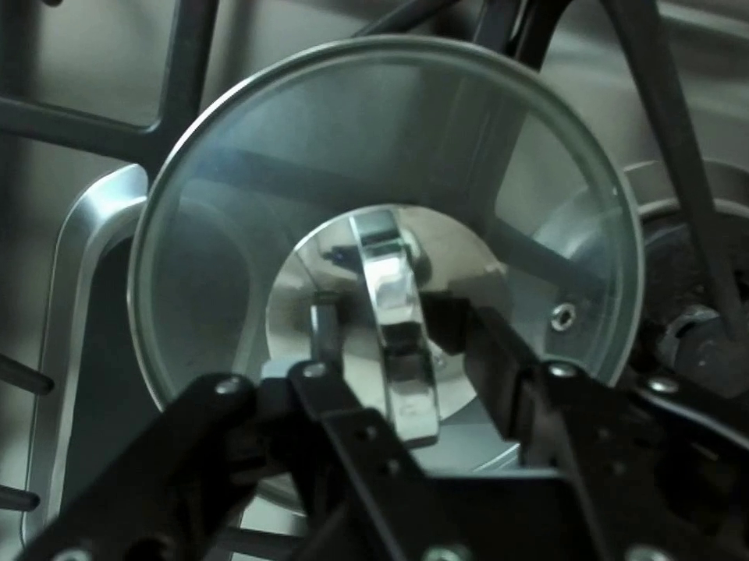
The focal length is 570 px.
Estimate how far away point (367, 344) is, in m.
0.180
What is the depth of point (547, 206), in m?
0.199
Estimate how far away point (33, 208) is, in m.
0.273
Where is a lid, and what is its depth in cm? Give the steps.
Pixel: (352, 131)
Edges: (137, 228), (630, 200)
Size in the image = √((630 − 137)² + (228 − 200)²) = 494 px
Real size ≈ 16.5 cm
Distance from the camera = focal length × real size / size in the image = 570 × 16.5 / 494 = 19.0 cm
